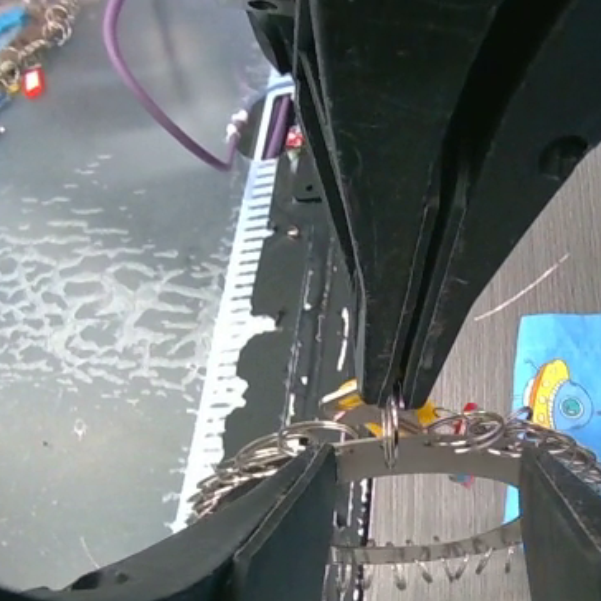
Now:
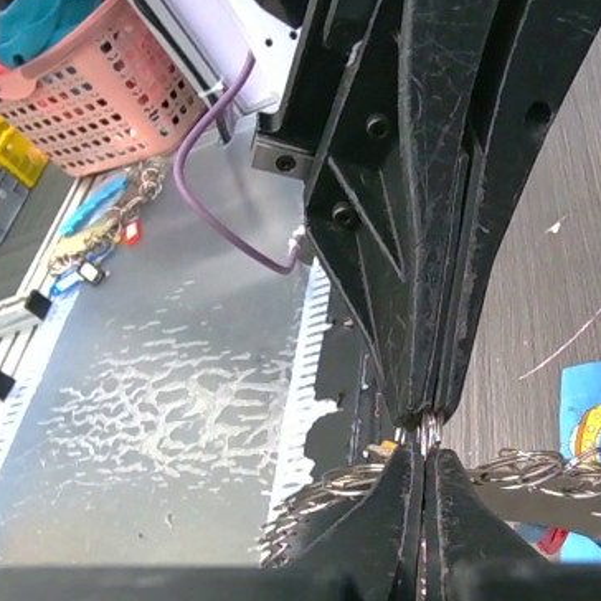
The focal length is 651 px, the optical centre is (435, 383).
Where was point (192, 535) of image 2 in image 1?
[106, 449]
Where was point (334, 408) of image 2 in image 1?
[272, 327]
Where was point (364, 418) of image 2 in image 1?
[304, 341]
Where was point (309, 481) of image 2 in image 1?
[241, 406]
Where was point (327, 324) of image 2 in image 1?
[268, 230]
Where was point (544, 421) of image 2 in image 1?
[497, 369]
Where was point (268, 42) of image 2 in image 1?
out of view
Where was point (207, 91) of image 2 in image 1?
out of view
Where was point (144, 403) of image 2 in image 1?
[49, 293]
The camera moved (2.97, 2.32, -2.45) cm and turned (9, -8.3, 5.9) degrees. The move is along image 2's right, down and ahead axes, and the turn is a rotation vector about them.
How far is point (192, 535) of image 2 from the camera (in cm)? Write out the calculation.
Match in image 1: (106, 449)
Lens distortion: small
Corrected for the turn = (106, 449) rotated by (-9, 8.3, -5.9) degrees = (222, 576)
Parallax in y = 576 - 535 = 41 px
Pixels from centre = 576 - 383 = 193 px
Depth = (focal length * move down - pixels from centre * move ahead) / parallax = (651 * 2.32 - 193 * (-2.45)) / 41 = (1510.32 - (-472.85)) / 41 = 1983.17 / 41 = 48.4 cm
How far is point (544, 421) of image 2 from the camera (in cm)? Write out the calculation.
Match in image 1: (497, 369)
Lens distortion: small
Corrected for the turn = (497, 369) rotated by (-9, 8.3, -5.9) degrees = (599, 461)
Parallax in x = 599 - 544 = 55 px
Pixels from centre = 599 - 435 = 164 px
Depth = (focal length * move right - pixels from centre * move ahead) / parallax = (651 * 2.97 - 164 * (-2.45)) / 55 = (1933.47 - (-401.8)) / 55 = 2335.27 / 55 = 42.5 cm
